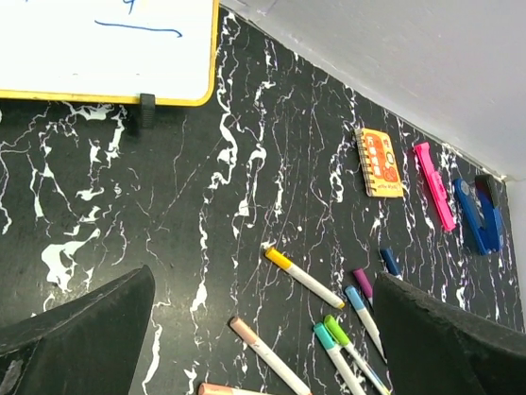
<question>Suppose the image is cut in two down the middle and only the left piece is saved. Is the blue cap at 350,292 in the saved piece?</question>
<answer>no</answer>
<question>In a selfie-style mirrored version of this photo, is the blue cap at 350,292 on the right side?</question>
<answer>no</answer>
